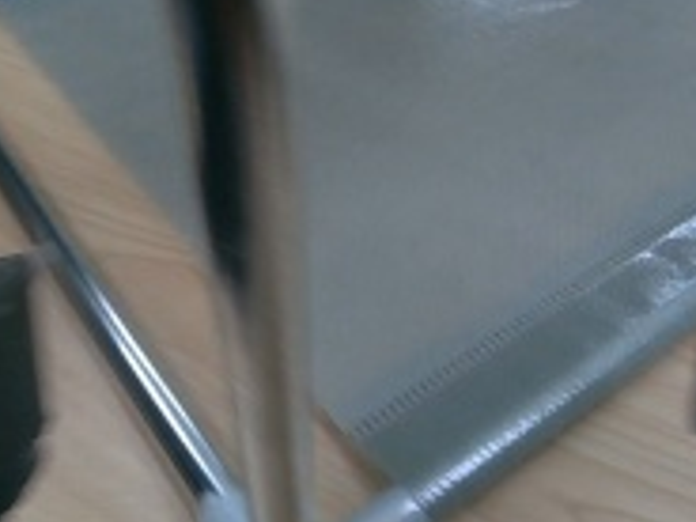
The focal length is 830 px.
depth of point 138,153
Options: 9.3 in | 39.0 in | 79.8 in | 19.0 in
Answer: 9.3 in
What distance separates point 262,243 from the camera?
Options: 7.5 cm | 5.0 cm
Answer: 7.5 cm
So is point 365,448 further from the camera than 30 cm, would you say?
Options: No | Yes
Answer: No
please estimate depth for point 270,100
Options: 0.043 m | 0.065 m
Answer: 0.065 m
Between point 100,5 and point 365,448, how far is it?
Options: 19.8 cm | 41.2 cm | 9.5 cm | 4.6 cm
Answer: 19.8 cm
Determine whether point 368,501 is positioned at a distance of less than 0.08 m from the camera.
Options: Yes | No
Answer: No
